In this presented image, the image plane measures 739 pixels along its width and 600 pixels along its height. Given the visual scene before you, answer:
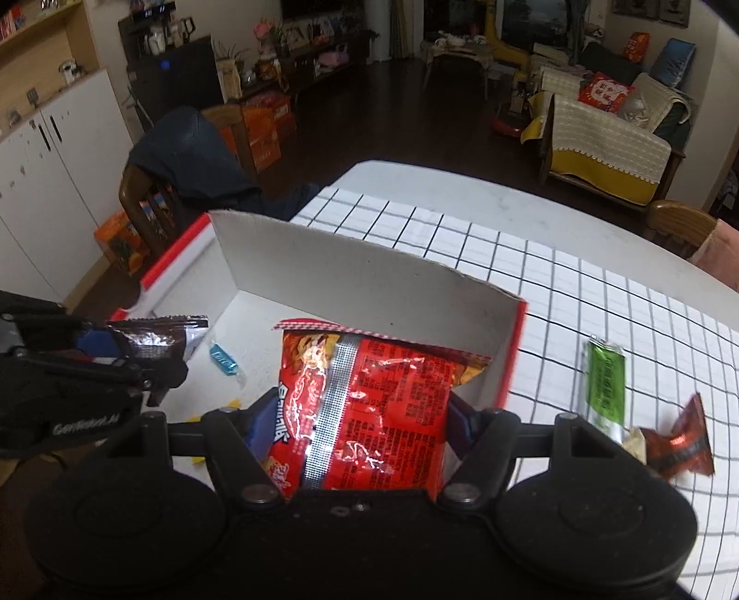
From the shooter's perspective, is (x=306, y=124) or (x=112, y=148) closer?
(x=112, y=148)

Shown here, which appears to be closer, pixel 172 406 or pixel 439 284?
pixel 439 284

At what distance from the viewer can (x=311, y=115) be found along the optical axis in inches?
94.51

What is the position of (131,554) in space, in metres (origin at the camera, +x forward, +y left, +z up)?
(0.034, 0.035, -0.036)

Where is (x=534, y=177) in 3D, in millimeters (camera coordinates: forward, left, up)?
(1741, -1025, 820)

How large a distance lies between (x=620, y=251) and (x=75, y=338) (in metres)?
0.599

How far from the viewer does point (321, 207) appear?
0.452 m

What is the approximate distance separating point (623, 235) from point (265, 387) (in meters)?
0.539

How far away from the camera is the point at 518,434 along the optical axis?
0.083 meters

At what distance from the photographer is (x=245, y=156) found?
87.5cm

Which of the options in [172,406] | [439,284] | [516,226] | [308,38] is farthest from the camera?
[308,38]

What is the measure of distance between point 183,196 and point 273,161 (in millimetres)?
1468

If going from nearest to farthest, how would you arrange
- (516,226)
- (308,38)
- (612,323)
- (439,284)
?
(439,284)
(612,323)
(516,226)
(308,38)

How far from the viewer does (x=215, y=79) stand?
1.661m

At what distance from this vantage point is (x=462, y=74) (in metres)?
2.958

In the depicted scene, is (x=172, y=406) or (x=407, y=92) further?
(x=407, y=92)

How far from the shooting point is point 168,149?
613mm

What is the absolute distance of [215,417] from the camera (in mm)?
88

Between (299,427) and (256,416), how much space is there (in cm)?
2.3

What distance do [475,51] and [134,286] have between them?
3.297 m

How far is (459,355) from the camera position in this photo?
0.441ft

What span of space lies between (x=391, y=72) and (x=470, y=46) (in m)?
1.013

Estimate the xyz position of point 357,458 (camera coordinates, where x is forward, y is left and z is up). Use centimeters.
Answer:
(12.1, 0.2, -5.3)
